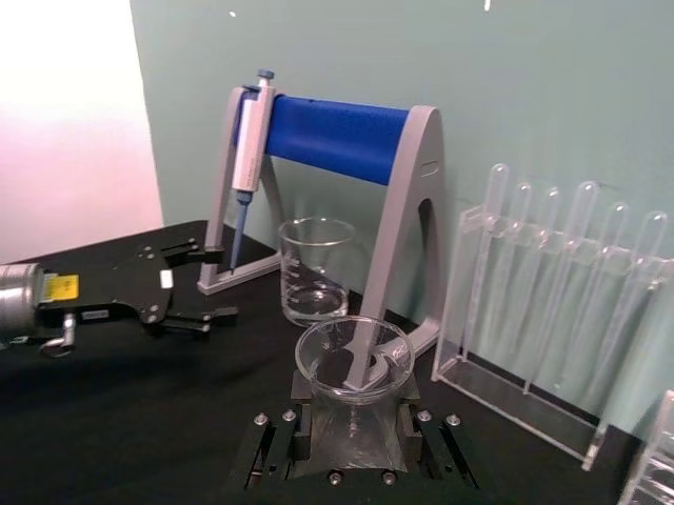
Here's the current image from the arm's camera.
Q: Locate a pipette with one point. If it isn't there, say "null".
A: (x=250, y=136)
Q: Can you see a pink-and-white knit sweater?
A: Nope
